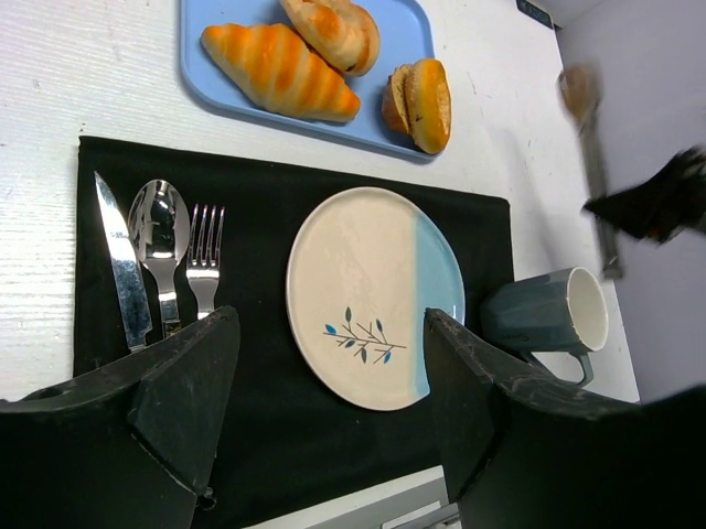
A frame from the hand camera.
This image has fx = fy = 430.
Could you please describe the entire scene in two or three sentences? A round cream and light blue plate with a leafy branch design rests on a black cloth, with a knife, a spoon and a fork to its left. A blue tray holding bread items sits above the cloth, and a grey-blue mug lies on its side to the right. The dark jaws of a gripper appear in the foreground, and a blurred dark gripper-like shape is visible near a long object at the right.
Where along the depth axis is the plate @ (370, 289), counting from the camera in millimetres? 407 millimetres
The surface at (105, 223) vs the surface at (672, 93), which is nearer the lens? The surface at (105, 223)
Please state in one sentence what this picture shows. The picture shows a table laid with a plate, cutlery, a mug and a tray of bread, viewed from above between the dark jaws of a gripper.
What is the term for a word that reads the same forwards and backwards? A palindrome
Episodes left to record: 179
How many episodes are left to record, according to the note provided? There are 179 episodes left to record.
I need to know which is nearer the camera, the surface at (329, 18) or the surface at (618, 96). The surface at (329, 18)
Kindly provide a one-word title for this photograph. Tableware
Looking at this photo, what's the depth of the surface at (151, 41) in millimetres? 350 millimetres
